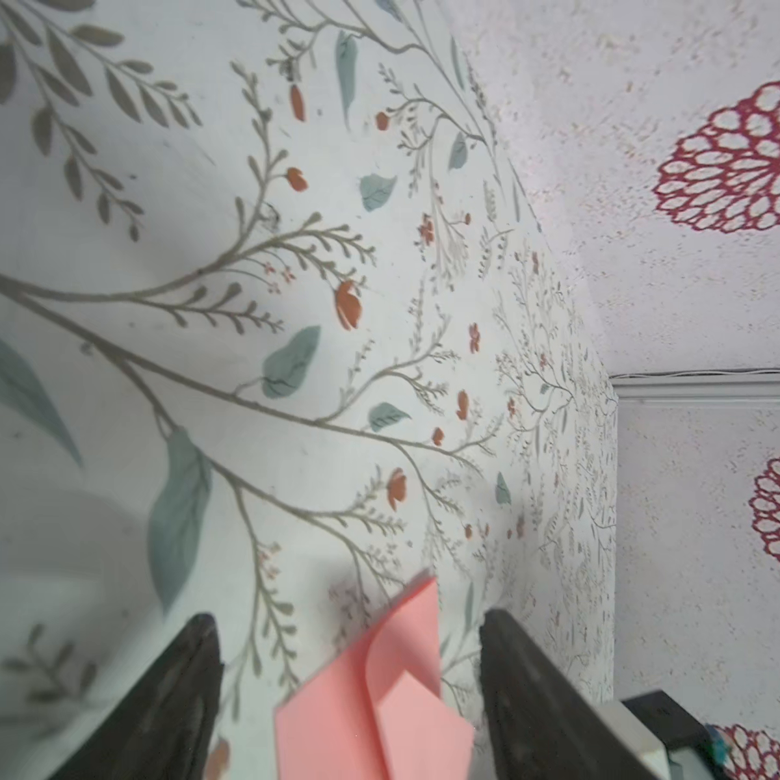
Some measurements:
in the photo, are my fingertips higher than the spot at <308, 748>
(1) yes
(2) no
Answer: 1
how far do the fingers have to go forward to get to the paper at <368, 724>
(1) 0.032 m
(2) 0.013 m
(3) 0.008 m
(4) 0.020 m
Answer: 1
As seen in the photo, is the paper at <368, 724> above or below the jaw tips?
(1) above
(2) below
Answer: 2
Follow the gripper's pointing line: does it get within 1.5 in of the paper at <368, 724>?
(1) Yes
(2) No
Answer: 2
